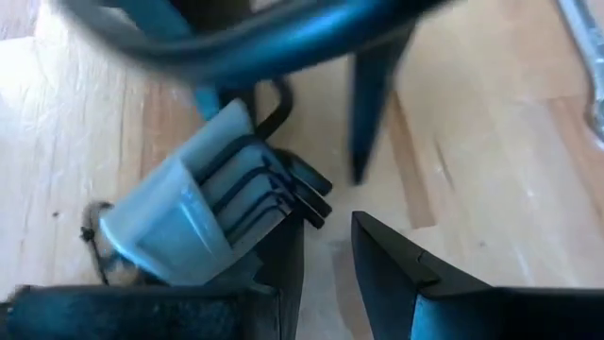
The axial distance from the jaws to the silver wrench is 61 mm.
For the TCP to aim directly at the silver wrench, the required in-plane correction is 121 mm to the right and 71 mm up.
